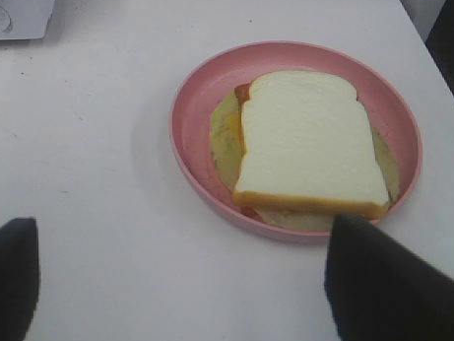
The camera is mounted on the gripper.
[request] How far must I translate sideways so my jaws align with the sandwich @ (309, 143) in centimetres? Roughly is fine.
[reply] 10 cm to the right
[request] Where does the round pink plate @ (193, 118) sit, left or right, with respect to the gripper?
[reply] right
